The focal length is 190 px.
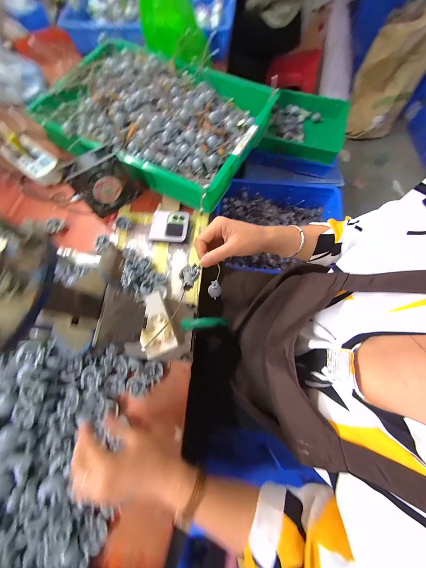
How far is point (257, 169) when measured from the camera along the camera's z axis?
1.097 m

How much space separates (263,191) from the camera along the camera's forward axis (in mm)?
1011

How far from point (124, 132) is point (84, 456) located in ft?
2.110

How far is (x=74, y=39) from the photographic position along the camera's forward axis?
80.2 cm

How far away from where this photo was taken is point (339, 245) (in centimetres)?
34.6

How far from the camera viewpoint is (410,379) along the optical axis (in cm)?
15.6

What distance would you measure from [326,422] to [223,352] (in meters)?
0.310

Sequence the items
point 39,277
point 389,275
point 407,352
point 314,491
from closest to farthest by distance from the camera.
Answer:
1. point 39,277
2. point 407,352
3. point 389,275
4. point 314,491

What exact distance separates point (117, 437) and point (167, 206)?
46.3 cm

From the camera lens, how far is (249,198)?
1.068m

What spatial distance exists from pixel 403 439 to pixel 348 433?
48 millimetres

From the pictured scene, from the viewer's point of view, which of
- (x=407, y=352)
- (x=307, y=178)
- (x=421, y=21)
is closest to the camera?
(x=407, y=352)

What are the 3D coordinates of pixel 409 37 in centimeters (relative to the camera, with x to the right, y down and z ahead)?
(146.3, -183.4, 140.2)

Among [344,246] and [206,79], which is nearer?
[344,246]

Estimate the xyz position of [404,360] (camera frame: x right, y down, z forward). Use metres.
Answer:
(0.165, 0.066, 0.162)

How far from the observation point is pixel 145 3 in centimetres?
52.4

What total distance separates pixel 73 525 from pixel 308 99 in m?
1.837

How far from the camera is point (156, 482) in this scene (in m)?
0.239

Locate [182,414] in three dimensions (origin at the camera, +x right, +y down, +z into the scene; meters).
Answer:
(-0.057, 0.246, 0.356)

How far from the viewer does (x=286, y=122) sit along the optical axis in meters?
1.087

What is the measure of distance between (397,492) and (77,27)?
1.517m

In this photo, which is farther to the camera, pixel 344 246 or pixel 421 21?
pixel 421 21
